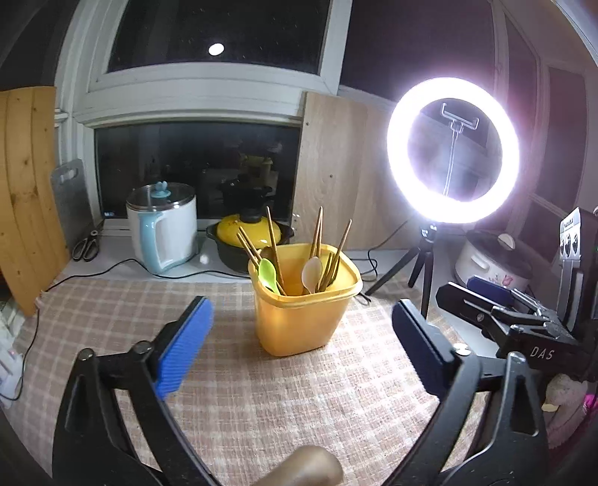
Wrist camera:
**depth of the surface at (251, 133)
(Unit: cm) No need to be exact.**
around 56 cm

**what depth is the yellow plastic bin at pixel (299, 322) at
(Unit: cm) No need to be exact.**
around 28 cm

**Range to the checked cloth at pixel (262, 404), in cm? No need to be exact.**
around 25 cm

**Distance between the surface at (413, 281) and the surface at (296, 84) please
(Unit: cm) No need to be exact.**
around 56 cm

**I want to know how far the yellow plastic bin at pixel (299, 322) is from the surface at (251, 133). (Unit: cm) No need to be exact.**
around 50 cm

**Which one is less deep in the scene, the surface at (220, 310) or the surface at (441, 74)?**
the surface at (220, 310)

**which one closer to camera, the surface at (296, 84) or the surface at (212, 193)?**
the surface at (296, 84)

